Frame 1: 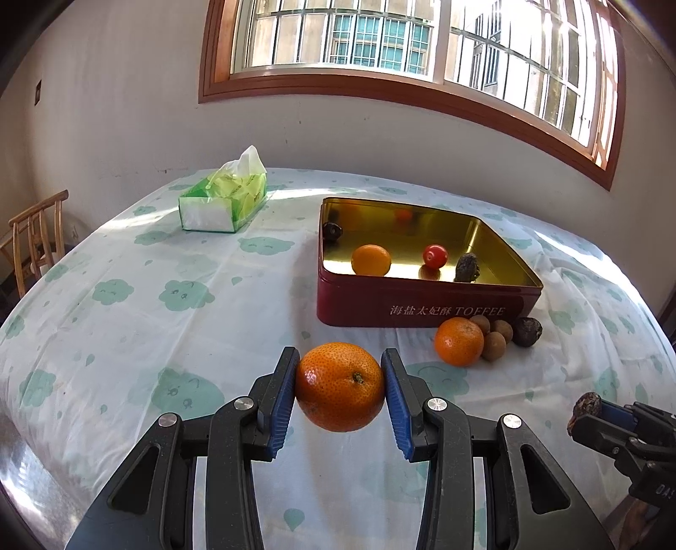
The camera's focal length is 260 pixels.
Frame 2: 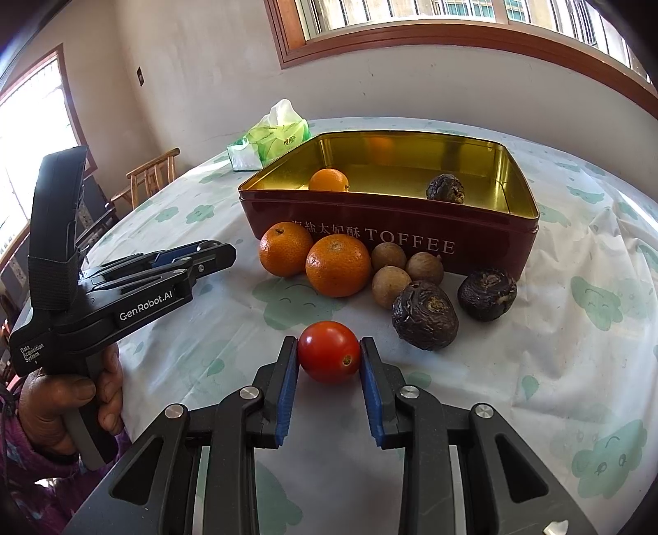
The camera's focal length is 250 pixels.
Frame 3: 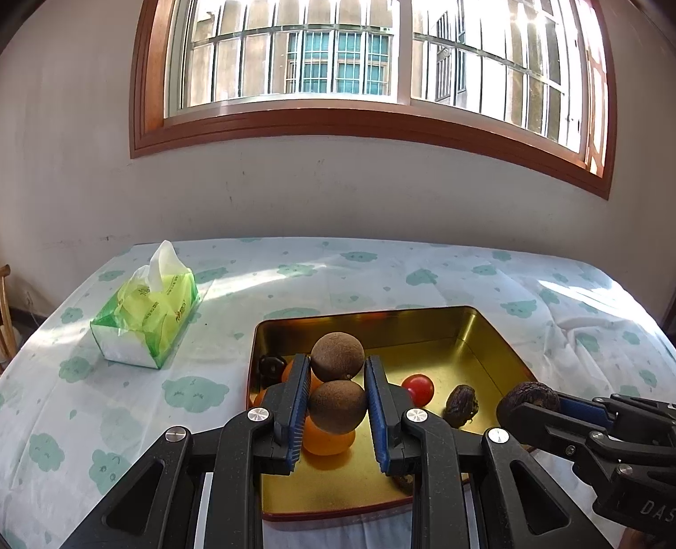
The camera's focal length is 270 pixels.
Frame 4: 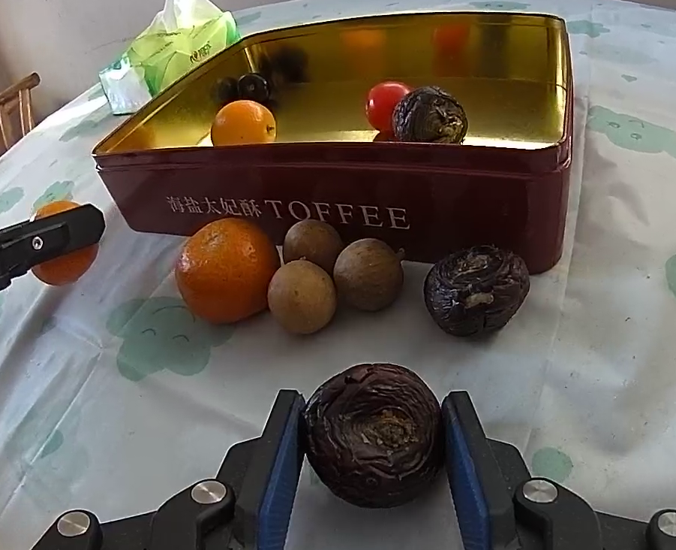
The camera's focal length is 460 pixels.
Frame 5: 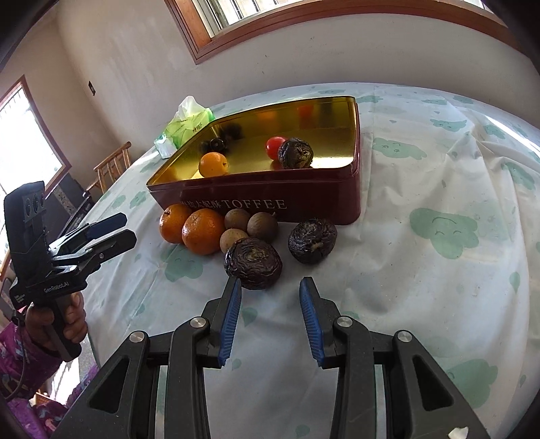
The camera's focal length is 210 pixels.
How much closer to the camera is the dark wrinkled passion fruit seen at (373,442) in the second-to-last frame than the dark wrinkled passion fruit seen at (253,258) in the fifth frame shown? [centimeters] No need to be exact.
3 centimetres
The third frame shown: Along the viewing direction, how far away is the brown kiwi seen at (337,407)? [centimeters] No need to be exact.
10 centimetres
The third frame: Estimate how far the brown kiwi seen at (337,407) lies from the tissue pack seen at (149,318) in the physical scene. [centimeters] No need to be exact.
24 centimetres
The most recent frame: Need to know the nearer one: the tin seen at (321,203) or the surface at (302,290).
the surface at (302,290)
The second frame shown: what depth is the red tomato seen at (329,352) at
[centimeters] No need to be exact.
10 centimetres
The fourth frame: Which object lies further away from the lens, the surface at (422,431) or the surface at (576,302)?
the surface at (576,302)
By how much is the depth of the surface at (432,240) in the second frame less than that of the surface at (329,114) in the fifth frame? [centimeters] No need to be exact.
9 centimetres
